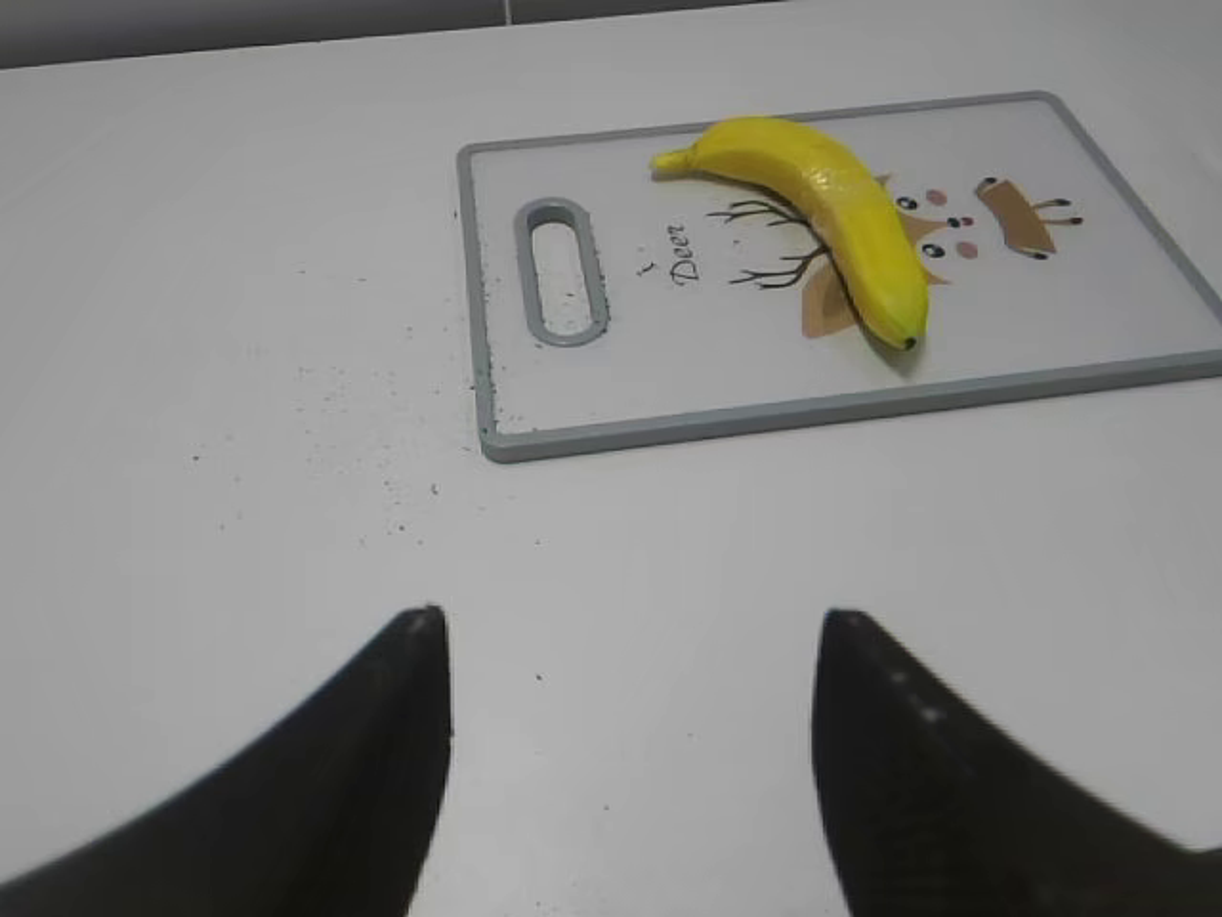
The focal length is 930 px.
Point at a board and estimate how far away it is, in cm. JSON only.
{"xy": [802, 392], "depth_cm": 42.3}
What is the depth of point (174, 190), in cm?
53.9
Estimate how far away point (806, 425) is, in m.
0.419
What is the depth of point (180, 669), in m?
0.354
